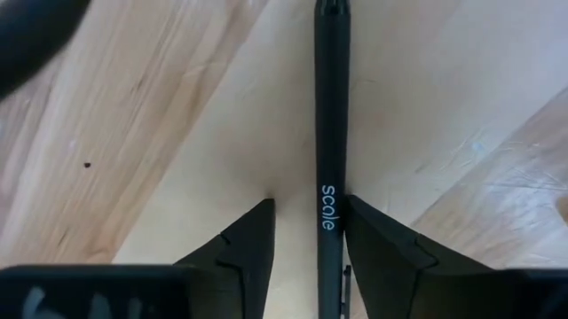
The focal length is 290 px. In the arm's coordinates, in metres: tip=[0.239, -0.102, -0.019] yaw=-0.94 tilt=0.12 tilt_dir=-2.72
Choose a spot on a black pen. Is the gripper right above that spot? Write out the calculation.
Black pen: pixel (330, 106)
Where the gripper would land: (312, 212)
Error right in the image ≈ 0.002 m
Error up in the image ≈ 0.045 m
Image right, in the arm's axes = (cos(yaw), sin(yaw)) = (cos(-0.94), sin(-0.94)) = (0.590, -0.808)
Image up, in the arm's axes = (-sin(yaw), cos(yaw)) = (0.808, 0.590)
Move = error right × image right + error up × image up = 0.002 × (0.590, -0.808) + 0.045 × (0.808, 0.590) = (0.038, 0.025) m
New position = tip + move = (0.239, -0.102) + (0.038, 0.025) = (0.277, -0.077) m
Distance to move = √(0.038² + 0.025²) = 0.045 m
Lined up (within 0.02 m)? 0.045 ≥ 0.02, so no
